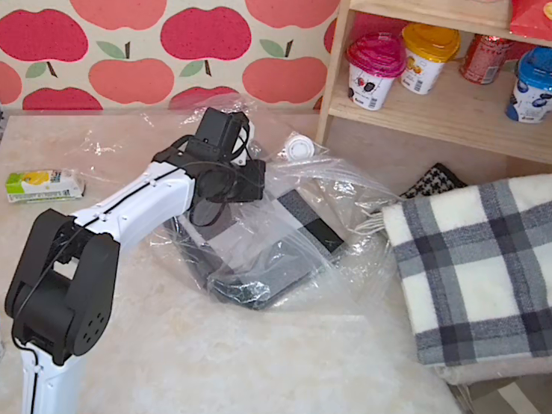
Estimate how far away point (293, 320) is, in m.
0.928
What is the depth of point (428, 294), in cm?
84.5
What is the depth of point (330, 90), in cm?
91.3
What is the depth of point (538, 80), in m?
0.846
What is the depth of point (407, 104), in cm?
95.9
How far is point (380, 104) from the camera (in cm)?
93.3
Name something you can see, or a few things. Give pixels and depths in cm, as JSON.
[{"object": "red can lower shelf", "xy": [482, 59], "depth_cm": 93.0}, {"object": "yellow lid cup", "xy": [427, 48], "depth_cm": 89.5}, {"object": "pink lid cup", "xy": [373, 59], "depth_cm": 86.8}]
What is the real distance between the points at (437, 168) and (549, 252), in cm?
35.4
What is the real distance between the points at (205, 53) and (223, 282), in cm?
49.8
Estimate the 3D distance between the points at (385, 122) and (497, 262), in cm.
28.4
